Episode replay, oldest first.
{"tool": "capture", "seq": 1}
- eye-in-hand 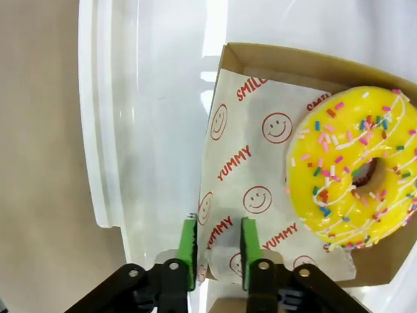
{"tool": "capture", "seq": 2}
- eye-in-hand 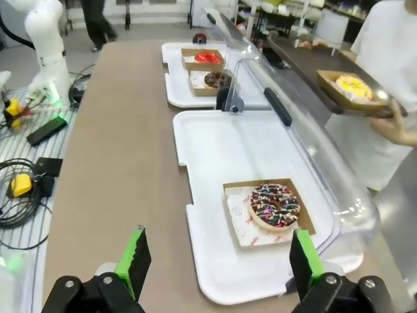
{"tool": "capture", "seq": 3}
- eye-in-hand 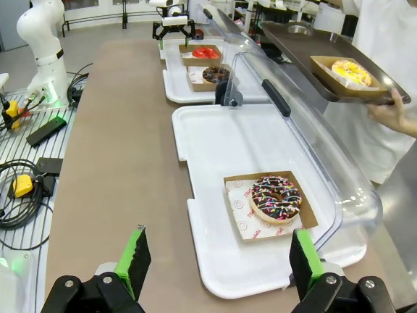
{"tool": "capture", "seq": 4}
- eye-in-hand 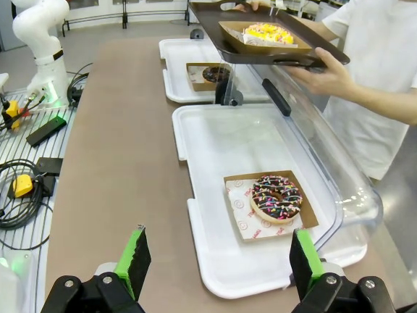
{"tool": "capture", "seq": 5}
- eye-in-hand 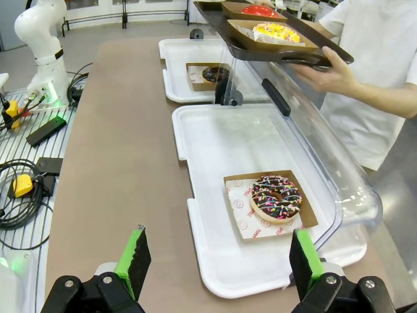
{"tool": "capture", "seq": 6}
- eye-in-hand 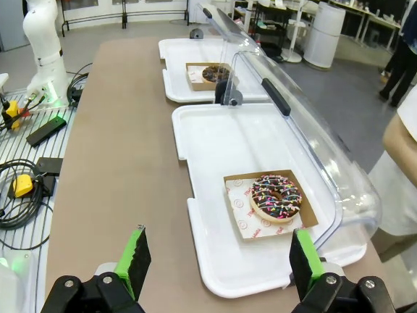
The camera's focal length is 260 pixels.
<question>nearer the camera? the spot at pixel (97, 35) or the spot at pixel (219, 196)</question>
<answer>the spot at pixel (219, 196)</answer>
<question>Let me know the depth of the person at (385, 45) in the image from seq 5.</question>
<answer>55.1 centimetres</answer>
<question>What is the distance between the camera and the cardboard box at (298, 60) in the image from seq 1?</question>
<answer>11.7 centimetres</answer>
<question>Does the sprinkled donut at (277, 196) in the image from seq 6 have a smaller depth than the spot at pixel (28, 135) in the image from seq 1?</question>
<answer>nope</answer>
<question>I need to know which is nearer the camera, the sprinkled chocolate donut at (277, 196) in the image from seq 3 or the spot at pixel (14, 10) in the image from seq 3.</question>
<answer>the sprinkled chocolate donut at (277, 196) in the image from seq 3</answer>
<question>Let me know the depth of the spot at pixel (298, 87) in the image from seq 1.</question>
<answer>13.6 centimetres</answer>
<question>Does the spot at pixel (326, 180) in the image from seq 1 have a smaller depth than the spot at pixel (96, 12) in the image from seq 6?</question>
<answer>yep</answer>
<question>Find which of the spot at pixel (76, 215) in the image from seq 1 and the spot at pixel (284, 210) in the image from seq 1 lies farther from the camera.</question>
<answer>the spot at pixel (76, 215) in the image from seq 1</answer>
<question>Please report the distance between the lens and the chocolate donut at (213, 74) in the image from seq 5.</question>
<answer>76.9 centimetres</answer>
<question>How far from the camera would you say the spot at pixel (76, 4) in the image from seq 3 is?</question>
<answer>360.5 centimetres</answer>
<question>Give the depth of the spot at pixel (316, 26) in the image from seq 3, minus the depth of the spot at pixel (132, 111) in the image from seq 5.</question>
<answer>220.0 centimetres</answer>
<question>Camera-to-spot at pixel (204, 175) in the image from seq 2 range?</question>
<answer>52.5 centimetres</answer>
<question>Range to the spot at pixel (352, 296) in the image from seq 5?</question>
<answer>8.0 centimetres</answer>
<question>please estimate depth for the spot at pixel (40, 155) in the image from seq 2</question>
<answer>70.7 centimetres</answer>
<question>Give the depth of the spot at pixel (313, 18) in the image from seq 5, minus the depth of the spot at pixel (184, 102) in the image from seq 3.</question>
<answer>226.6 centimetres</answer>
